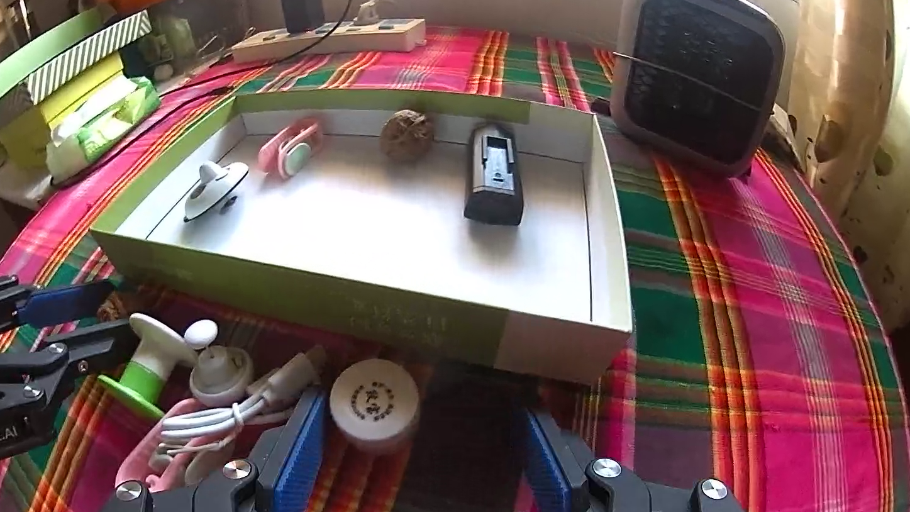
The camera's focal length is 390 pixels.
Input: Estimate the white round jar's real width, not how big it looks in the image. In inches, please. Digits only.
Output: 1.1
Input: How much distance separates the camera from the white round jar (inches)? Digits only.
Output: 4.3
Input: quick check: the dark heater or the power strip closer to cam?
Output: dark heater
